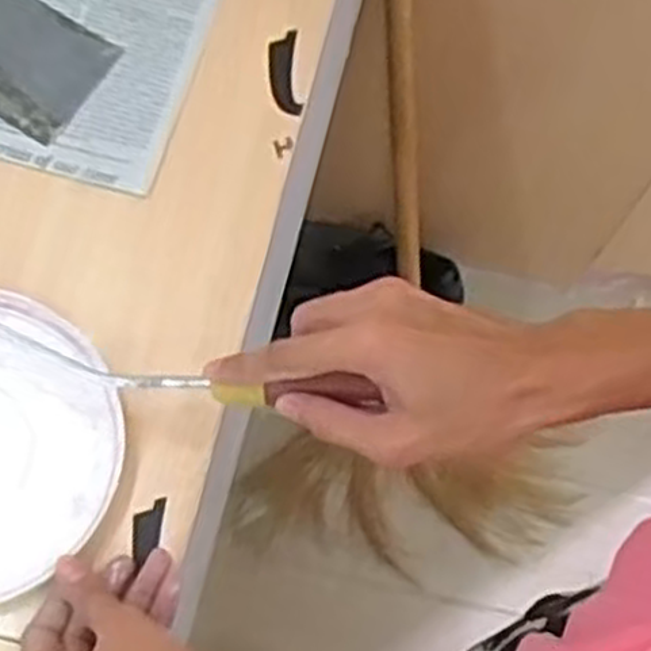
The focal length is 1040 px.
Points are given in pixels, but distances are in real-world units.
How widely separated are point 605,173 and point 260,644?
0.711 meters

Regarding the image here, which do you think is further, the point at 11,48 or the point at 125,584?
the point at 11,48

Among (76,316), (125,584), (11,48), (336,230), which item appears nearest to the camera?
(125,584)

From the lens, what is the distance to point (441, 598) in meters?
1.370

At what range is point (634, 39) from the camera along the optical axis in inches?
44.34

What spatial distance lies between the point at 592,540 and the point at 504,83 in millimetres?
625

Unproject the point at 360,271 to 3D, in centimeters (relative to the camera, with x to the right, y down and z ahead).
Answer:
(4.8, -7.2, 148.7)

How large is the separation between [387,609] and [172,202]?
88.4 cm

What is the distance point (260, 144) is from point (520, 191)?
0.727 m

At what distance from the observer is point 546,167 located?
126.2 centimetres

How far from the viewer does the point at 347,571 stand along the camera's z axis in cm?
136.4

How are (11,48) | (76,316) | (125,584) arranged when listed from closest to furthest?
1. (125,584)
2. (76,316)
3. (11,48)

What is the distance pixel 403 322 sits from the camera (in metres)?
0.459

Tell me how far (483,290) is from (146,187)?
941 millimetres

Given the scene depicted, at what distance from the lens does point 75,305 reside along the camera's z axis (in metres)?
0.581

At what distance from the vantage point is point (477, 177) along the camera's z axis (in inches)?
50.14

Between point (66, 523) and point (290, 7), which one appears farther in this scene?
point (290, 7)

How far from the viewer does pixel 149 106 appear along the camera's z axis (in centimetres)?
63.0

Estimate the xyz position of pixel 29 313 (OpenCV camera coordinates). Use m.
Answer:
(-0.160, -0.006, 0.561)

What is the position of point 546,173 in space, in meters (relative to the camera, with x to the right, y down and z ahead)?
(0.257, -0.173, 1.277)

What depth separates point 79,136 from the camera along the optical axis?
623mm

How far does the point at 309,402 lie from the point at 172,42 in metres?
0.271
